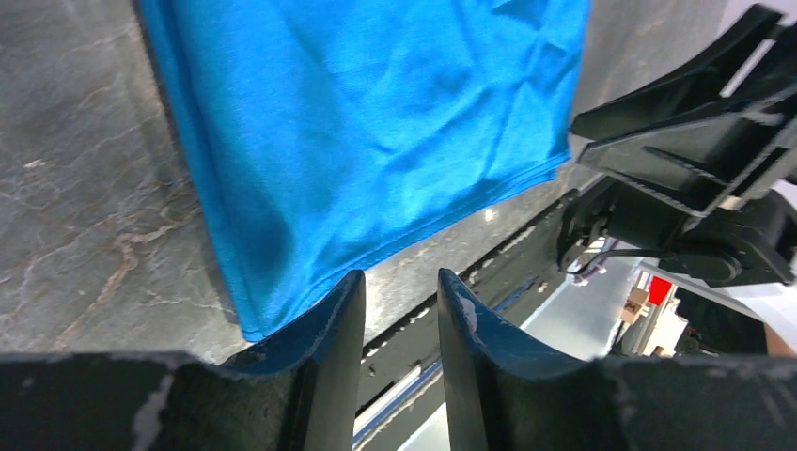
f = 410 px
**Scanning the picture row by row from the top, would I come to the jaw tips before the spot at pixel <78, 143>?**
No.

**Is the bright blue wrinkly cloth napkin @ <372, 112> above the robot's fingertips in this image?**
Yes.

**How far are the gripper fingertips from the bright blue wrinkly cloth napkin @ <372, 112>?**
Close to 0.065 m.

